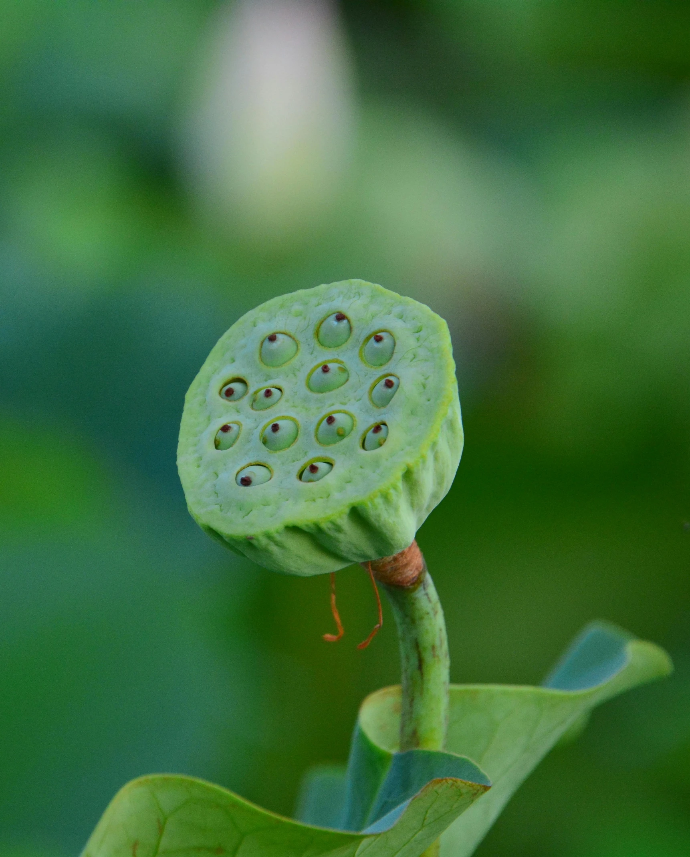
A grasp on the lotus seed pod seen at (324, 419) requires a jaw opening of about 7.9 centimeters.
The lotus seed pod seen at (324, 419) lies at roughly 33.7 centimeters from the camera.
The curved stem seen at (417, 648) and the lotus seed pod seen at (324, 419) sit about 6.7 centimeters from each other.
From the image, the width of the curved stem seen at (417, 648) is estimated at 1.3 centimeters.
